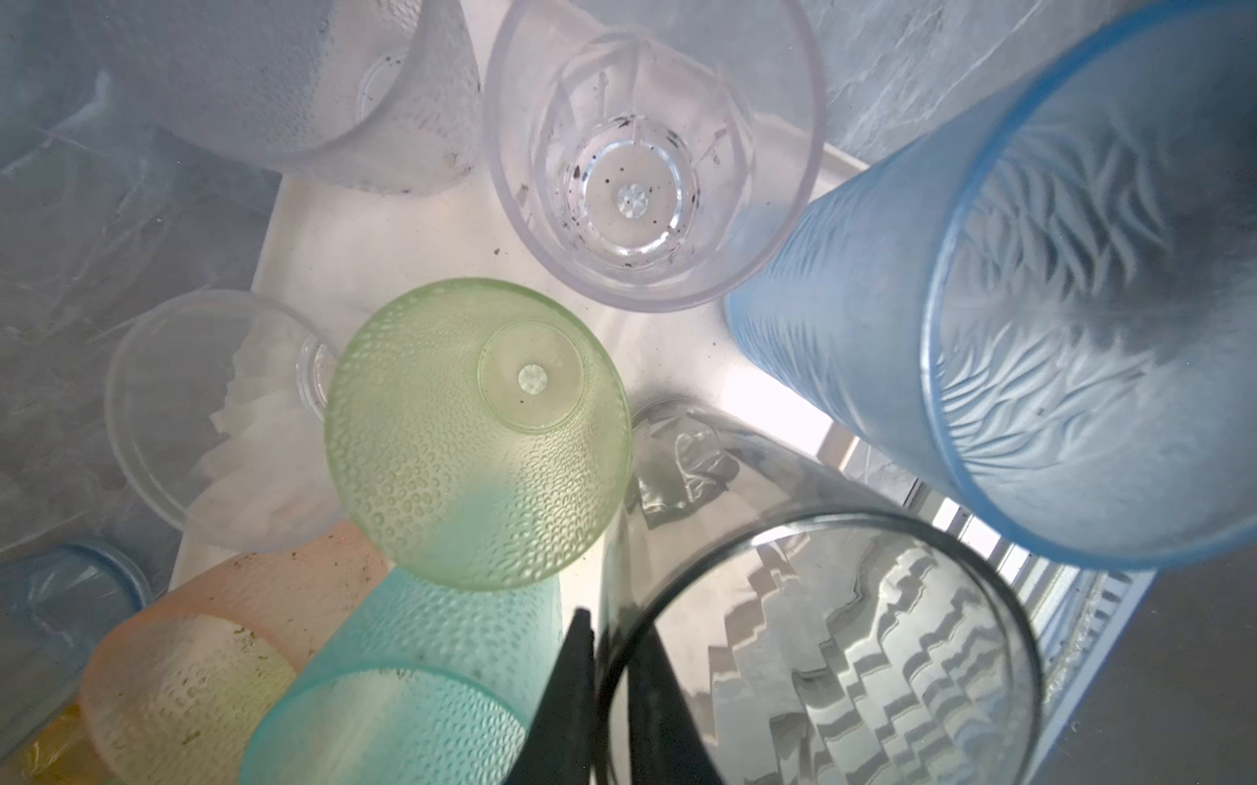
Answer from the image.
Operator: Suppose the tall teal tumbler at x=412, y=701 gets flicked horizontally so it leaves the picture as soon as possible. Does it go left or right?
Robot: left
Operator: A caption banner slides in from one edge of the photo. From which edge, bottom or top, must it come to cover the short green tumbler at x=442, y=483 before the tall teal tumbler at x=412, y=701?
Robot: top
